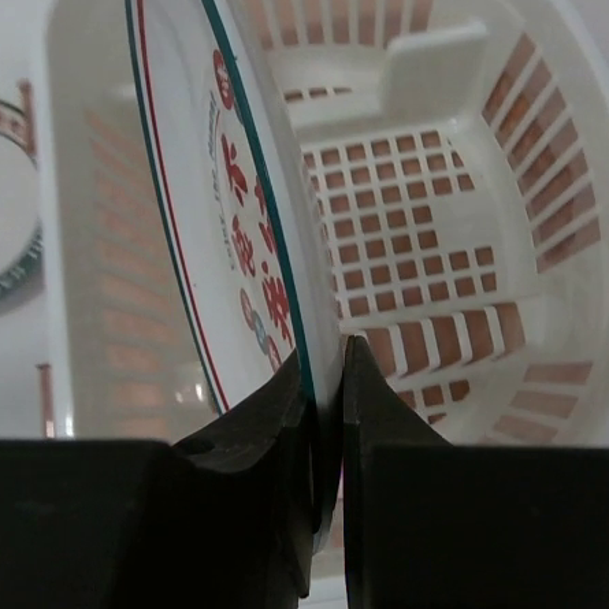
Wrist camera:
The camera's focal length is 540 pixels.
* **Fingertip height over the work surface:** 28.8 centimeters
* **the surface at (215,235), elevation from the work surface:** 21.4 centimeters
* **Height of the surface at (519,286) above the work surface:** 2.1 centimeters
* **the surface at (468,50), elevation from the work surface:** 9.7 centimeters
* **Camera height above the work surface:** 43.7 centimeters
